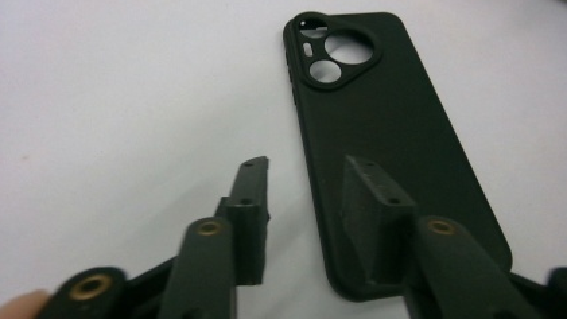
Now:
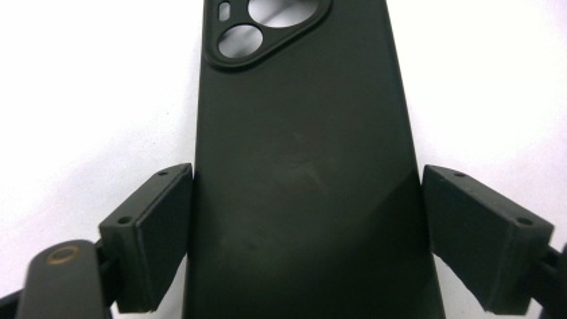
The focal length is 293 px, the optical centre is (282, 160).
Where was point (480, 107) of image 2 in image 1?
[501, 110]
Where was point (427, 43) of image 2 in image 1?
[454, 67]
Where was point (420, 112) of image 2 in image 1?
[456, 113]
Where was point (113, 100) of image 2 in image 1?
[223, 102]
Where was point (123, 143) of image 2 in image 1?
[233, 131]
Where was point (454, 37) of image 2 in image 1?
[474, 63]
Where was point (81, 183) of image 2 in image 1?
[203, 159]
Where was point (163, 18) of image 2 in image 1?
[256, 48]
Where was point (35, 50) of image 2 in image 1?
[163, 68]
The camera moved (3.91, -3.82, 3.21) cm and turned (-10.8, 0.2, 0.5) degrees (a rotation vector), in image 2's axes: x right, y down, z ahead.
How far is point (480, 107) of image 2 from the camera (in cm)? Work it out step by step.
Match in image 1: (501, 110)
Lens distortion: small
With the camera's turn undone = (501, 110) rotated by (10.8, -0.2, -0.5) degrees = (510, 49)
Disparity in y = 49 - 107 = -58 px
Pixels from centre = 49 - 160 = -111 px
Depth = (focal length · move down - pixels from centre · move ahead) / disparity = (293 · (-3.82) - (-111) · 3.21) / (-58) = (-1119.26 - (-356.31)) / (-58) = -762.95 / (-58) = 13.2 cm
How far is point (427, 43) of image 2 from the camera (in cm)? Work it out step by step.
Match in image 1: (454, 67)
Lens distortion: small
With the camera's turn undone = (454, 67) rotated by (10.8, -0.2, -0.5) degrees = (466, 0)
Disparity in y = 0 - 43 = -43 px
Pixels from centre = 0 - 160 = -160 px
Depth = (focal length · move down - pixels from centre · move ahead) / disparity = (293 · (-3.82) - (-160) · 3.21) / (-43) = (-1119.26 - (-513.6)) / (-43) = -605.66 / (-43) = 14.1 cm
